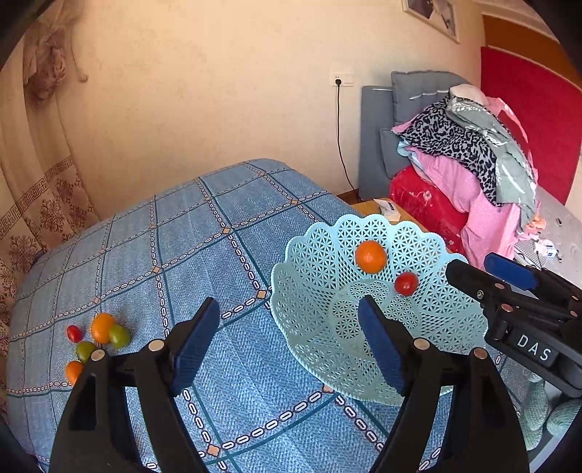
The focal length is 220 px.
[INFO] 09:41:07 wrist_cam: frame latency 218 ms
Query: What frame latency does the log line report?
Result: 218 ms
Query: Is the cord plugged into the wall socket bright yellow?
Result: No, the cord is black.
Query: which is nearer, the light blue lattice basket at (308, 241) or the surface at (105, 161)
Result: light blue lattice basket at (308, 241)
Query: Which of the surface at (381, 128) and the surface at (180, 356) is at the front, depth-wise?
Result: surface at (180, 356)
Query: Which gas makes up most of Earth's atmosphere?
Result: Nitrogen
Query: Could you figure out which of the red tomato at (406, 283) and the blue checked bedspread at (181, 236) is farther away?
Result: blue checked bedspread
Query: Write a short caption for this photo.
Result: Robot grippers sorting produce at home
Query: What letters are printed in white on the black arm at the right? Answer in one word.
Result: ARX
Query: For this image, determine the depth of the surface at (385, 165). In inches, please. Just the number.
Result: 52.3
